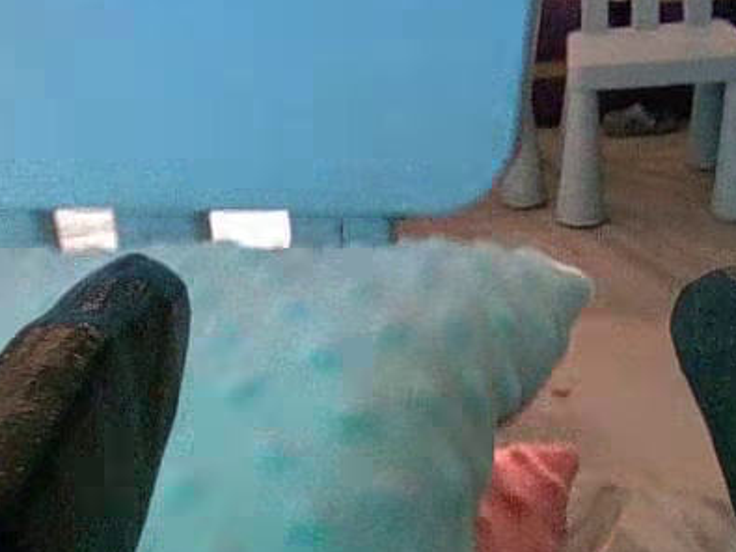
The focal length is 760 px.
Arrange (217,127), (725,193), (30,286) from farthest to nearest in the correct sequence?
(725,193), (217,127), (30,286)

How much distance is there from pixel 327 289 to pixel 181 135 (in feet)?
0.411

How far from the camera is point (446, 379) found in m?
0.193

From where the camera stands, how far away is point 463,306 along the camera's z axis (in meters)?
0.215

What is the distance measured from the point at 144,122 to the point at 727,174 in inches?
47.01

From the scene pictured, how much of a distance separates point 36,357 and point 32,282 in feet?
0.664

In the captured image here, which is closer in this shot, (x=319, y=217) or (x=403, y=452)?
(x=403, y=452)

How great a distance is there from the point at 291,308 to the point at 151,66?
14.4 cm

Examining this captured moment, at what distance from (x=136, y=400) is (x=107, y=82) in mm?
261

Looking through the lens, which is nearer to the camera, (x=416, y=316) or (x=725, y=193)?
(x=416, y=316)

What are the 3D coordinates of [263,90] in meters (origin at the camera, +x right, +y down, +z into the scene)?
(-0.040, -0.071, 0.291)

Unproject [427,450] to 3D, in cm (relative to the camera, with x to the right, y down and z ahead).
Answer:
(1.4, 4.0, 17.6)

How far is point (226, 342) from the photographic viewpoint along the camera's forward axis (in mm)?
202

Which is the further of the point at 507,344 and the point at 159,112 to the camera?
the point at 159,112

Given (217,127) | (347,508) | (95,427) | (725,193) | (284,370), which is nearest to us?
(95,427)

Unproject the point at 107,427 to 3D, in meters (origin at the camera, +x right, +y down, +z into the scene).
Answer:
(-0.025, 0.015, 0.075)

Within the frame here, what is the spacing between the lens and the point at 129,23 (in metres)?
0.299

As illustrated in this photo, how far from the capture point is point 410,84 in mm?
272

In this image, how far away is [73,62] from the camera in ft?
1.031

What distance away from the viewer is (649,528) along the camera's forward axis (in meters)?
0.766

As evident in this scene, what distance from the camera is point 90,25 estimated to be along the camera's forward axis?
30.5 centimetres

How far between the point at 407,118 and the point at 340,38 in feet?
0.123

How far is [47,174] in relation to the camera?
13.44 inches
